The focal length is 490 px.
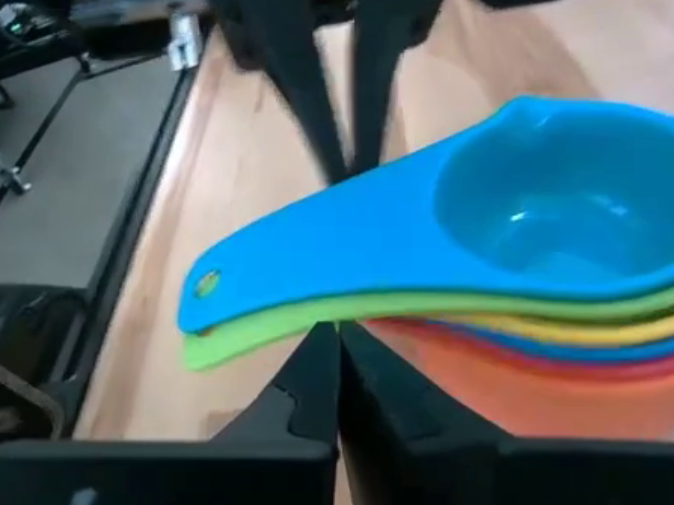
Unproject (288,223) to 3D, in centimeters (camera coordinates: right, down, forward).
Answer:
(-1.2, -0.7, 12.1)

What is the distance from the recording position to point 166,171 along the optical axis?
0.283 meters

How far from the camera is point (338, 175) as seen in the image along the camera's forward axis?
14.8 cm

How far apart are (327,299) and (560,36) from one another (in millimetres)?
250

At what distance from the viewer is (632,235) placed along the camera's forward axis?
0.397 feet

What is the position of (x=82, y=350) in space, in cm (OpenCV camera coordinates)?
(-10.8, 4.2, 19.8)

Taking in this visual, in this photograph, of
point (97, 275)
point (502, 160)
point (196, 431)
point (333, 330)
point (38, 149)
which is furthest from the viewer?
point (38, 149)

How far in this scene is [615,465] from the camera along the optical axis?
3.6 centimetres

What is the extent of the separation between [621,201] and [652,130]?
1.7 centimetres

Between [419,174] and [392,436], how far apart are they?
73 mm

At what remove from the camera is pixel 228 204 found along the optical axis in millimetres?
247

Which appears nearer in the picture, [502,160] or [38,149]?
[502,160]

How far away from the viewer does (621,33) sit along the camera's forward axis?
0.268m

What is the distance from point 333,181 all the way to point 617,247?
0.075m

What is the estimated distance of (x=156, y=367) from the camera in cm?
18.5

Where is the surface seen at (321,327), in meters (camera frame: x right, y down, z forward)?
(-0.003, 0.015, 0.100)

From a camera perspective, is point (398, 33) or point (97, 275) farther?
point (97, 275)

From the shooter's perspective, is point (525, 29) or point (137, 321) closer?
point (137, 321)

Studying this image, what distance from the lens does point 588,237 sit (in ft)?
0.419

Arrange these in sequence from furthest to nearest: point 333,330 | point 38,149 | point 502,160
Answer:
point 38,149 → point 502,160 → point 333,330

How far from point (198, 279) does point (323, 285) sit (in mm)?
38

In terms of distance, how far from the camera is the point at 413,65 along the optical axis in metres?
0.298

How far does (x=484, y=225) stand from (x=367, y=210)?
3.4cm
